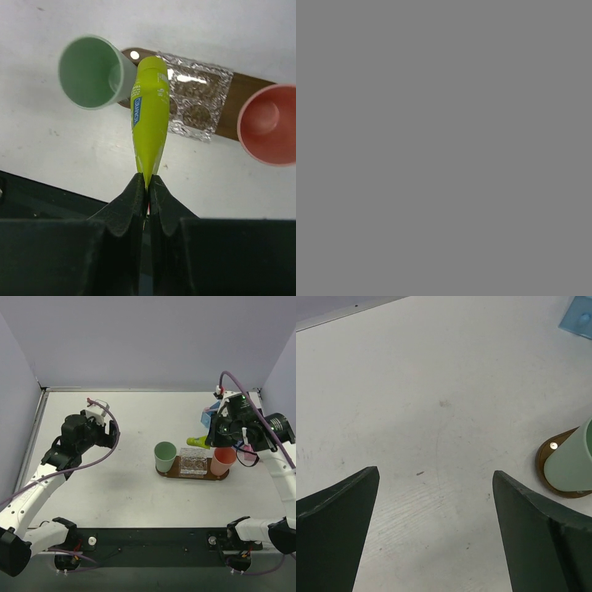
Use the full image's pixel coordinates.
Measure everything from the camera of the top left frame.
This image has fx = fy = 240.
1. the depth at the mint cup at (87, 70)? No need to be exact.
That's 35 centimetres.
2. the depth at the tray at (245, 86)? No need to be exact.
That's 37 centimetres.
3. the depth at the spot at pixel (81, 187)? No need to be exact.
That's 51 centimetres.
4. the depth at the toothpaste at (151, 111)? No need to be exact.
That's 16 centimetres.
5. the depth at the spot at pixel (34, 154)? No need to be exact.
That's 52 centimetres.
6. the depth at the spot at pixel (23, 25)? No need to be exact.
That's 47 centimetres.
